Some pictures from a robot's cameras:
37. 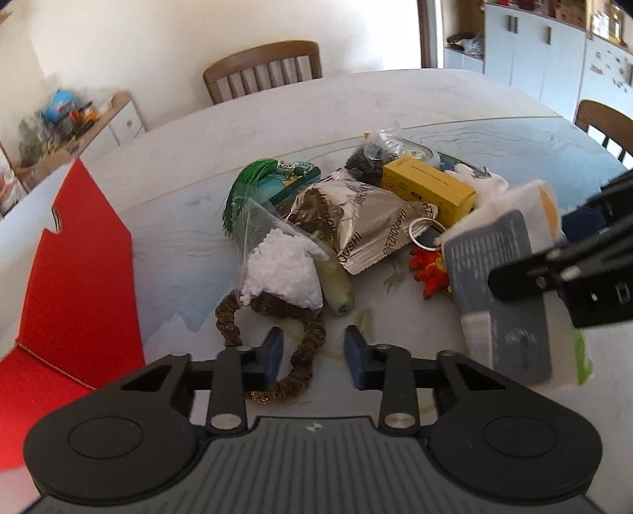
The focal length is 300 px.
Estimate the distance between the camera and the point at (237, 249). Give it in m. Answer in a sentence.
From where the picture was taken, the point at (237, 249) is about 0.233 m away.
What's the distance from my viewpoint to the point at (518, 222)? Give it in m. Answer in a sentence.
The camera sees the point at (518, 222) at a depth of 0.121 m.
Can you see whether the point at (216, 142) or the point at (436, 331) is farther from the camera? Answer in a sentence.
Depth comparison of the point at (216, 142) and the point at (436, 331): the farther is the point at (216, 142).
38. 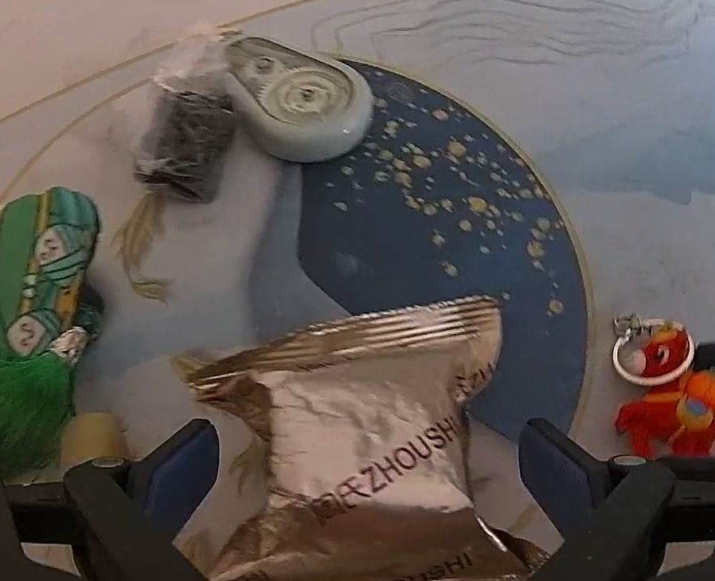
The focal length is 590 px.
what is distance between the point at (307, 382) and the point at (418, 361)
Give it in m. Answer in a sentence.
distance from the point at (307, 382) to the point at (418, 361) is roughly 0.028 m
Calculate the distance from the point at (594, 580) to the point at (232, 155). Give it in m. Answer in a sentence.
The vector from the point at (594, 580) to the point at (232, 155) has a length of 0.210 m.
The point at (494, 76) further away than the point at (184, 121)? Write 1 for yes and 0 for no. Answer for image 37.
1
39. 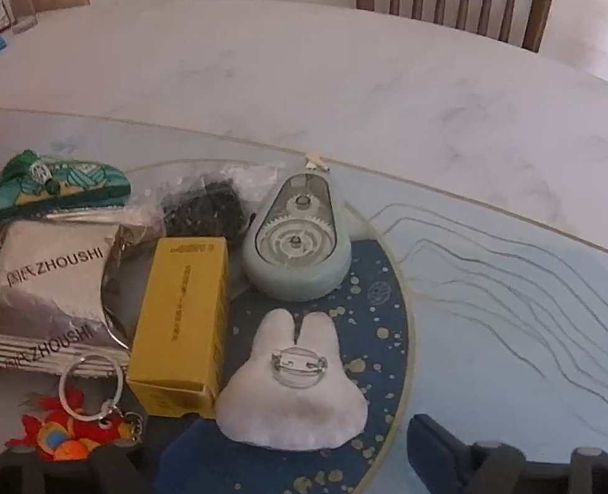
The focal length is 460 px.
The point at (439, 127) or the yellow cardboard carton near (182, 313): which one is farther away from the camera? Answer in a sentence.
When the point at (439, 127) and the yellow cardboard carton near (182, 313) are compared by camera distance, the farther is the point at (439, 127).
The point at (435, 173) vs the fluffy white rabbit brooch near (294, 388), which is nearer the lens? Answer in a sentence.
Out of the point at (435, 173) and the fluffy white rabbit brooch near (294, 388), closest to the camera is the fluffy white rabbit brooch near (294, 388).
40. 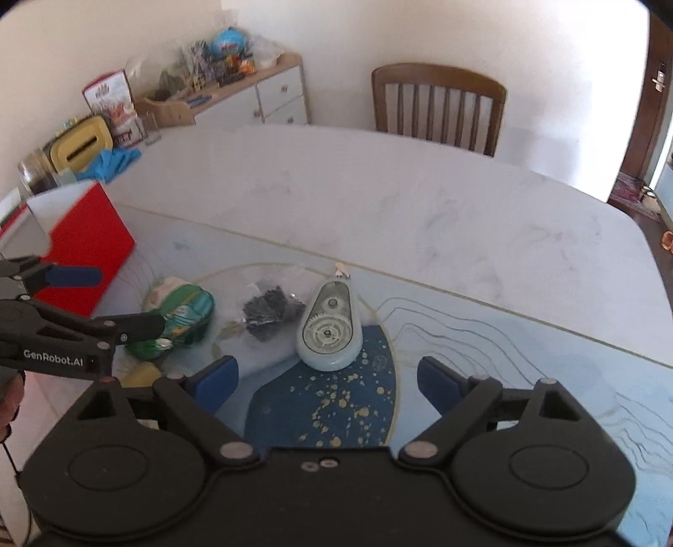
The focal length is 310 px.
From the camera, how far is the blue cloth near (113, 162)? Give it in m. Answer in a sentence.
From the lens, the blue cloth near (113, 162) is about 0.543 m away.
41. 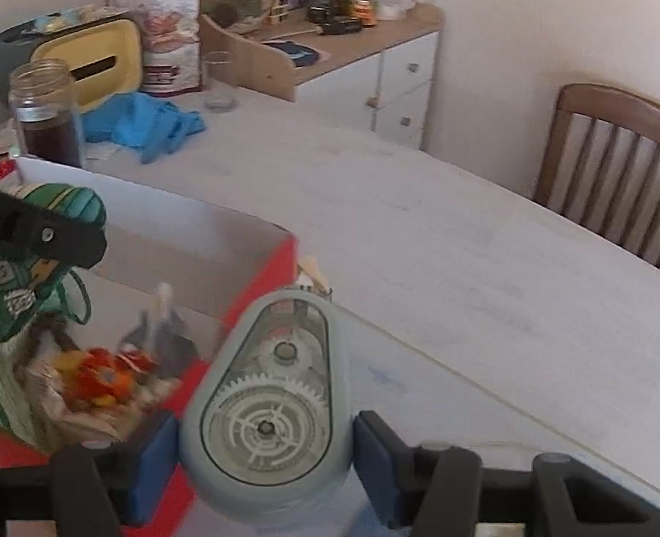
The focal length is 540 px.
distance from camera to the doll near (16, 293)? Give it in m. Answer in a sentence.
The scene depth at the doll near (16, 293) is 0.206 m.
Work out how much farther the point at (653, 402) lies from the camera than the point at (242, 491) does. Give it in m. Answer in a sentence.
The range offset of the point at (653, 402) beyond the point at (242, 491) is 0.298 m.
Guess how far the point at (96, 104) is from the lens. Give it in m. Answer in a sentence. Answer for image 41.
The point at (96, 104) sits 0.696 m from the camera.
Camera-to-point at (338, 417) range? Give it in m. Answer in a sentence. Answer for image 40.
The distance between the lens and the point at (338, 417) is 0.206 m.
